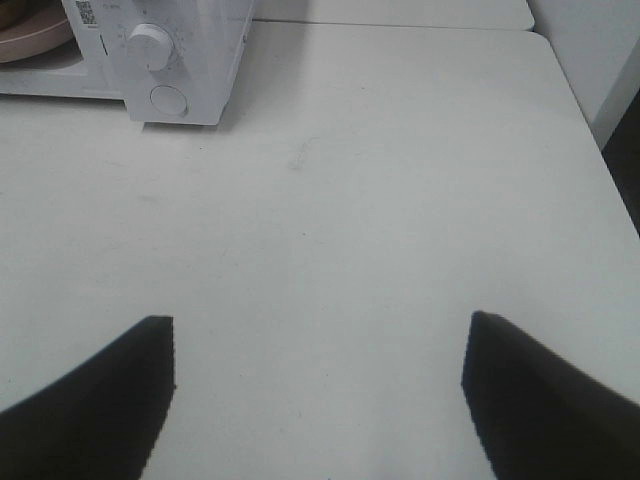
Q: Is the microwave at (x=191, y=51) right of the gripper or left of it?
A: Left.
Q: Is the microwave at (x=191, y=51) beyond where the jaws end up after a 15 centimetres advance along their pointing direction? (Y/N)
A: Y.
